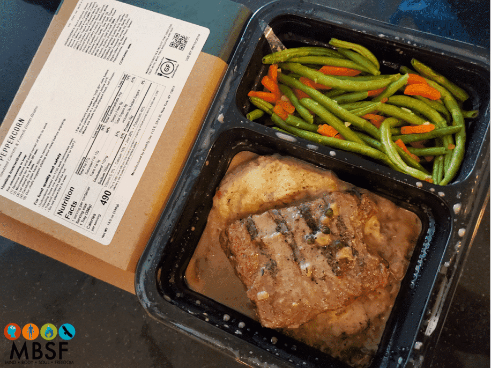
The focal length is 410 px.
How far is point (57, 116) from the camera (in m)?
0.278
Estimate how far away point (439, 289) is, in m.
0.241
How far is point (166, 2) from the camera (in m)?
0.289
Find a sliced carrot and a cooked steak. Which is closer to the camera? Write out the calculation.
Sliced carrot: pixel (339, 71), depth ≈ 28.3 cm
Cooked steak: pixel (305, 257), depth ≈ 25.7 cm
Depths: 25.7 < 28.3
Answer: cooked steak
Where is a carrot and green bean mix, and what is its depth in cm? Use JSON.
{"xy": [366, 107], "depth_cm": 27.3}
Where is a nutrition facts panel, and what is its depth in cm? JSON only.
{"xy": [111, 151], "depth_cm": 27.2}
